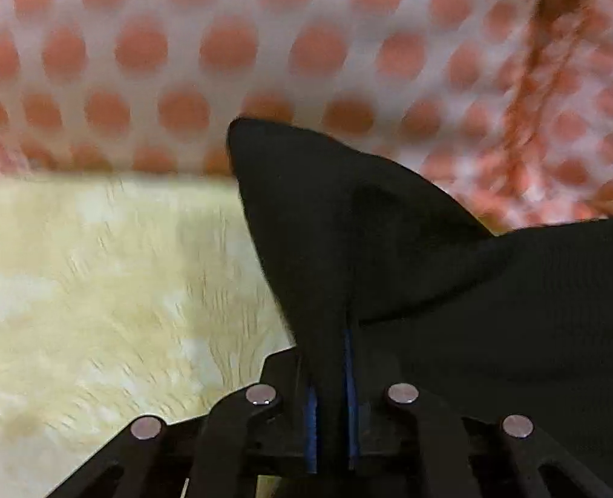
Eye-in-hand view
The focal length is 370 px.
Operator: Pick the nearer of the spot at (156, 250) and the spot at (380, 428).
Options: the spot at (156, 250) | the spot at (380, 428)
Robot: the spot at (380, 428)
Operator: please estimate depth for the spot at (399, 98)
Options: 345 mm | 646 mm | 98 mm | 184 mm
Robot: 184 mm
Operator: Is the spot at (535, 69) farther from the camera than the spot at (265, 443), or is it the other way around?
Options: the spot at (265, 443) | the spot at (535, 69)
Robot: the spot at (535, 69)
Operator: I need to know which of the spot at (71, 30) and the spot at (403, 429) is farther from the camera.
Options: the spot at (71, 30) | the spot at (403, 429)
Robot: the spot at (71, 30)
